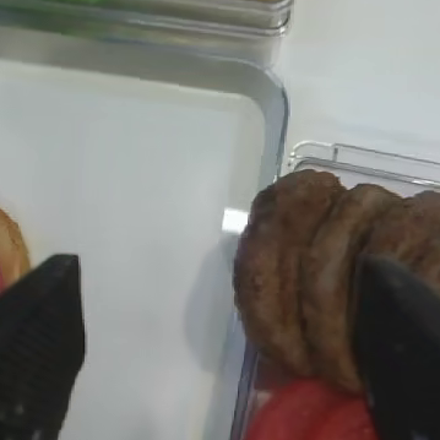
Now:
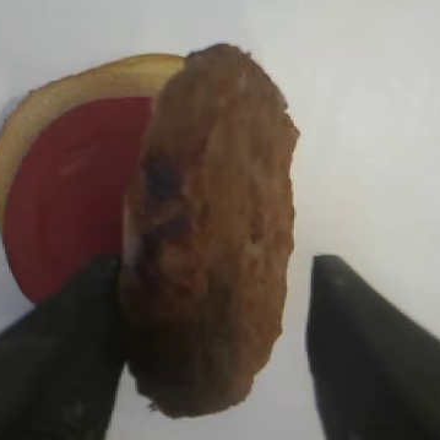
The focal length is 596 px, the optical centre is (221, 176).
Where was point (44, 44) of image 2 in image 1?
out of view
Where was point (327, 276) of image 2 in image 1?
on the gripper
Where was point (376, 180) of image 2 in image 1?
[115, 238]
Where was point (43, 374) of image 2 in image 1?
on the gripper
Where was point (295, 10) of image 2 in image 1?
[34, 143]
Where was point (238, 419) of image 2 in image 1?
out of view
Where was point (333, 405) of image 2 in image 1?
on the gripper
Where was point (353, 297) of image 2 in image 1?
on the gripper
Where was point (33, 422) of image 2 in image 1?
on the gripper
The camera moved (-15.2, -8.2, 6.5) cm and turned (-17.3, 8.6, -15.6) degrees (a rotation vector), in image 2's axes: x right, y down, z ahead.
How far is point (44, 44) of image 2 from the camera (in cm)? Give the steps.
In image 1: out of view, so can't triangulate
Estimated depth ≈ 20.4 cm
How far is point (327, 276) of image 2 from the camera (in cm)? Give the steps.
In image 1: it moves with the camera, so can't triangulate
Estimated depth ≈ 10.6 cm
